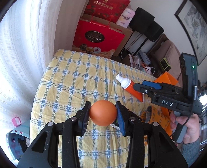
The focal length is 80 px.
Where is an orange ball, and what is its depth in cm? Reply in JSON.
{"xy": [103, 112], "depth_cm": 9.4}
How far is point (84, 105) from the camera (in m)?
0.17
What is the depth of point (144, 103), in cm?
24.7
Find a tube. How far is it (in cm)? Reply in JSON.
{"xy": [129, 86], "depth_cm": 22.0}
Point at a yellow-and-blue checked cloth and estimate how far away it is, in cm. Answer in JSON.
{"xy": [80, 82], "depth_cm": 19.7}
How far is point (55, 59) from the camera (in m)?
0.20
